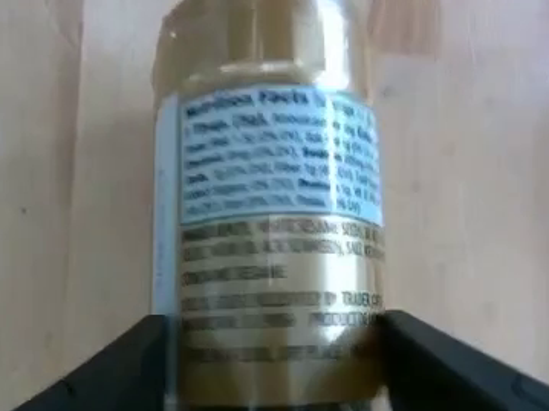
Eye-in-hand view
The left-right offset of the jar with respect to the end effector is 0.5cm to the left.
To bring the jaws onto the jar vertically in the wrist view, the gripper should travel 3.1cm up.
